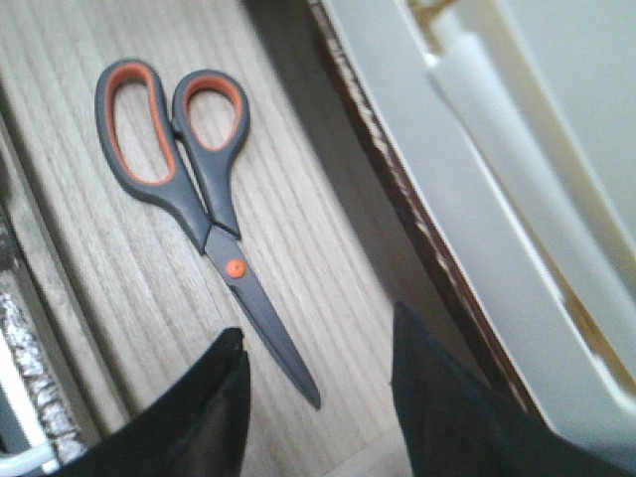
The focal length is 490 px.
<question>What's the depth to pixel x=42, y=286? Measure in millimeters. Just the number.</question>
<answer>188</answer>
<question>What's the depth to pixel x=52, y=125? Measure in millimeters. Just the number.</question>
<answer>236</answer>
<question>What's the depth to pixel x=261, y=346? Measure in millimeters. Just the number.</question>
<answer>242</answer>
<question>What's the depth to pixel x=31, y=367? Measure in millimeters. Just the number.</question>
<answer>158</answer>
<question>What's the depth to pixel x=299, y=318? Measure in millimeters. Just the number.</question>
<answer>252</answer>
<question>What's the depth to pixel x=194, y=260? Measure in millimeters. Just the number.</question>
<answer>243</answer>
